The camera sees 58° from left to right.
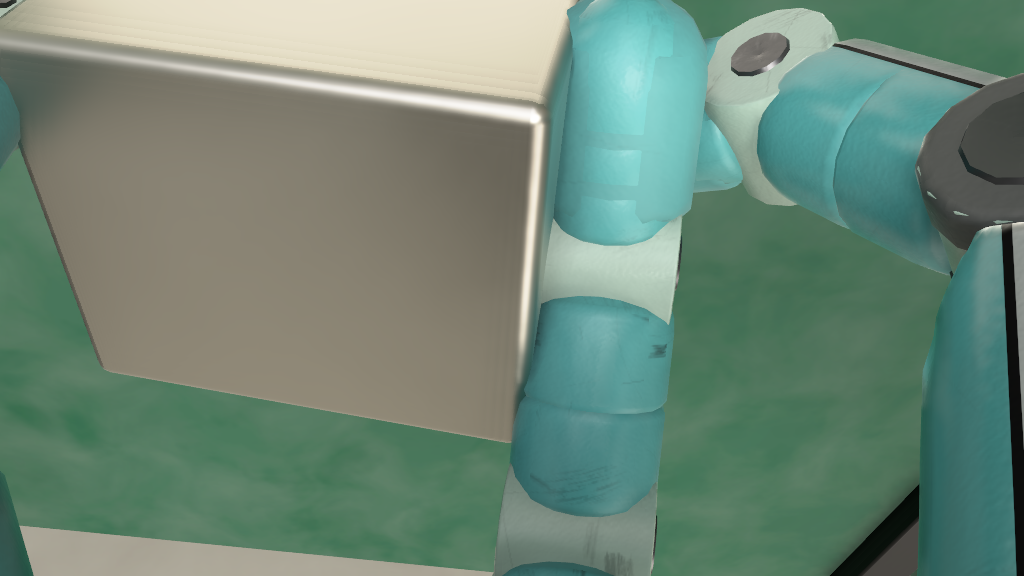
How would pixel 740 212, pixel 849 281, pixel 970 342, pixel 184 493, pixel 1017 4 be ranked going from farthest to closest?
1. pixel 184 493
2. pixel 849 281
3. pixel 740 212
4. pixel 1017 4
5. pixel 970 342

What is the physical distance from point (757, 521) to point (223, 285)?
45.8cm

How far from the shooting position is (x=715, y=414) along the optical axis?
0.440 m

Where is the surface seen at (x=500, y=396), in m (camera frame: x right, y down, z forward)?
(-0.001, 0.013, 0.106)

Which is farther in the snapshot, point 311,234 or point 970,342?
point 311,234

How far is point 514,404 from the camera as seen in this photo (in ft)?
0.351

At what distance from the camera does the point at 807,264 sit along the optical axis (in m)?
0.373

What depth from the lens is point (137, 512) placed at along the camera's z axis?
0.481 metres

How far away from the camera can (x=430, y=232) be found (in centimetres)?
9.2

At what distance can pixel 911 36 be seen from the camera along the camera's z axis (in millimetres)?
303

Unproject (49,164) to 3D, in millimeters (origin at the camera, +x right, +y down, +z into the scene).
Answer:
(-48, -13, 95)

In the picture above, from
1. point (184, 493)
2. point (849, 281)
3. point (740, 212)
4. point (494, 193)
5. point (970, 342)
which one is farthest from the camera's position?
point (184, 493)

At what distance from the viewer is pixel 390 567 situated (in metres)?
1.837

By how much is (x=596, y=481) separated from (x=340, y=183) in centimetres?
4.3

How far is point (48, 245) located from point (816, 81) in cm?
33.4

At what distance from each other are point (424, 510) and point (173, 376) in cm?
38.9

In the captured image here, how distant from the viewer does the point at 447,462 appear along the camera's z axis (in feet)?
1.507

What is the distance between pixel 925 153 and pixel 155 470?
44.5cm

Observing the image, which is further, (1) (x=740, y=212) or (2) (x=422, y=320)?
(1) (x=740, y=212)

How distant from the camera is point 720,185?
0.112 meters

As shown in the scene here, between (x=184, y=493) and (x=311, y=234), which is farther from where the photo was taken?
(x=184, y=493)

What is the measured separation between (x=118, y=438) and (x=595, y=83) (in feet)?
1.338

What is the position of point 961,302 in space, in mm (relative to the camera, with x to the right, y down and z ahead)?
(34, 1, 69)
